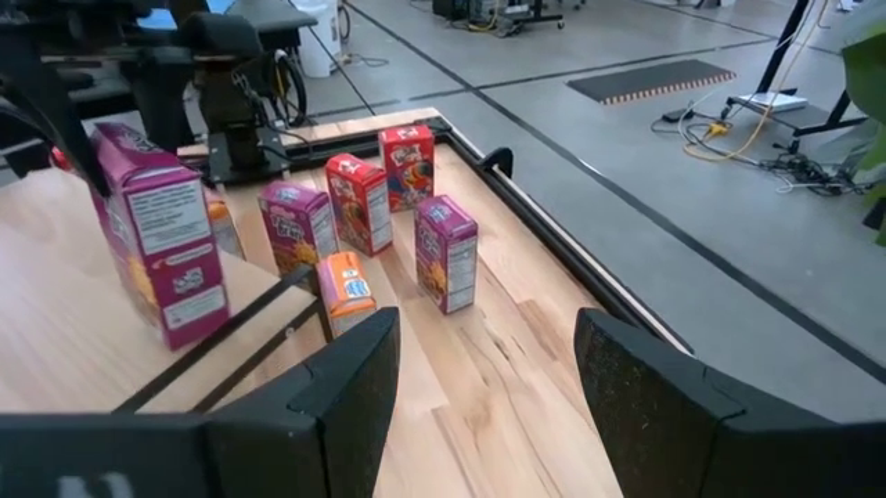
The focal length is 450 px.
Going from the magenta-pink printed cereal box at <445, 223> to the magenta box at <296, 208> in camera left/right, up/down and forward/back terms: 16.6 cm to the left, 1.9 cm up and 2.6 cm forward.
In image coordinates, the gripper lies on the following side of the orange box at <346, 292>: right.
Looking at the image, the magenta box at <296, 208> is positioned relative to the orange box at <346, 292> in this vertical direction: up.
